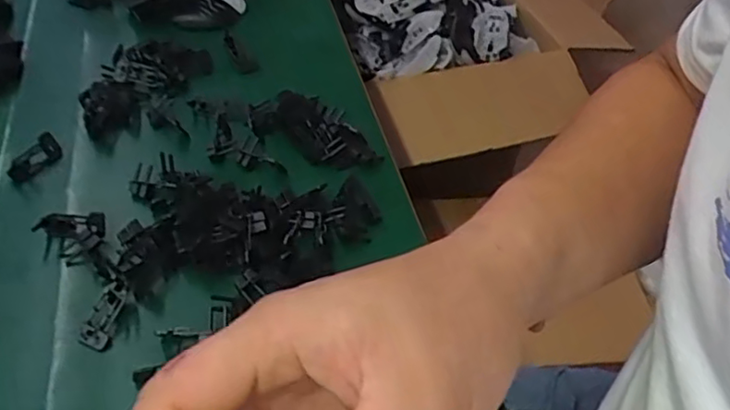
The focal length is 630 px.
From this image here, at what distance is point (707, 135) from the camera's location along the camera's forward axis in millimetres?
260

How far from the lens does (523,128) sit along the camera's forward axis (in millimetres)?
1157

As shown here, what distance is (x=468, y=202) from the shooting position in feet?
3.971

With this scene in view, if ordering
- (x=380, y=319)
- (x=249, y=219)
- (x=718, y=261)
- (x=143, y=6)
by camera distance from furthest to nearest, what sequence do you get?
(x=143, y=6) > (x=249, y=219) > (x=718, y=261) > (x=380, y=319)

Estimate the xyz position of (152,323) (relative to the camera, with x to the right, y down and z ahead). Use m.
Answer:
(-0.134, 0.075, 0.401)

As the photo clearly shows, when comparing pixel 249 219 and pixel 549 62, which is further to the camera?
pixel 549 62

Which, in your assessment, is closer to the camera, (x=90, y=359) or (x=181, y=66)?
(x=90, y=359)

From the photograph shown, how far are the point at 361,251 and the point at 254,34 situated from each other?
0.250 m

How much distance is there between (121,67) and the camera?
1.752ft

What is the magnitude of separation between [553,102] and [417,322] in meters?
1.053

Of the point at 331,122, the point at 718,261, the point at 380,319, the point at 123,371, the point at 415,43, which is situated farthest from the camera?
the point at 415,43

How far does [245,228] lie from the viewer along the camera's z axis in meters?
0.431

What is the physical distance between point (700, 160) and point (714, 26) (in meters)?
0.095

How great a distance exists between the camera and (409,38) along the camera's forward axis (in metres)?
1.108

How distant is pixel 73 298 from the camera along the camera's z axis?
0.395m

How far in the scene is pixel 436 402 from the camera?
0.191 metres

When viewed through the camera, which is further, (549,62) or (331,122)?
(549,62)

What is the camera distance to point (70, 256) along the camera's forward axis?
419 mm

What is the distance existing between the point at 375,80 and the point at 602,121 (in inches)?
29.21

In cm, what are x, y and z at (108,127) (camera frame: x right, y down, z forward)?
(-20.2, -6.1, 49.9)

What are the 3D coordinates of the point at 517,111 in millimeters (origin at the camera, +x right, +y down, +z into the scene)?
(275, -169, 1141)

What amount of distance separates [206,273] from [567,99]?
3.089 ft

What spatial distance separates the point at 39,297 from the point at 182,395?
0.256m
